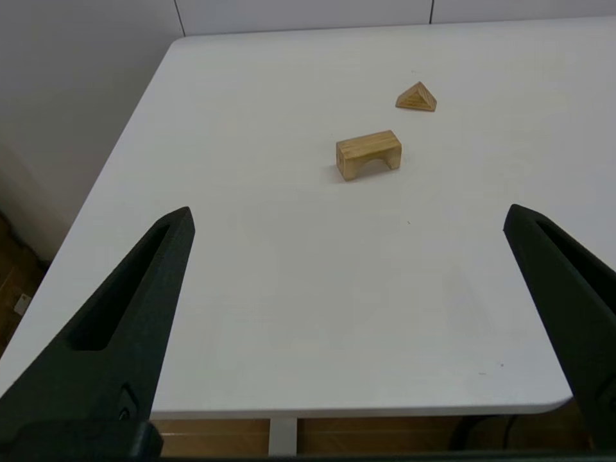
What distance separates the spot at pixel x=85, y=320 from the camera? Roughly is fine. That's 3 inches.
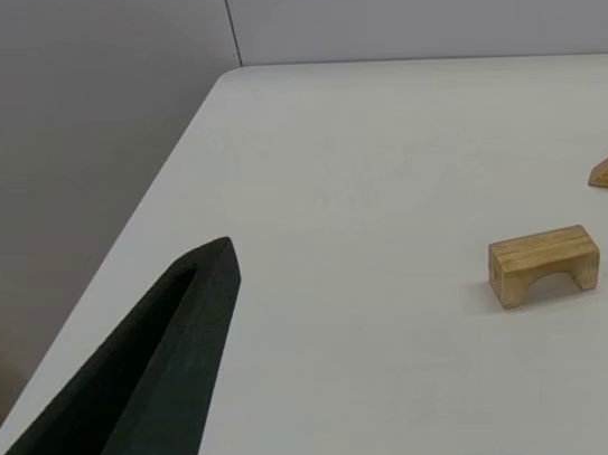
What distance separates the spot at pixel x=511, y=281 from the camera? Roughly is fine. That's 16 inches.
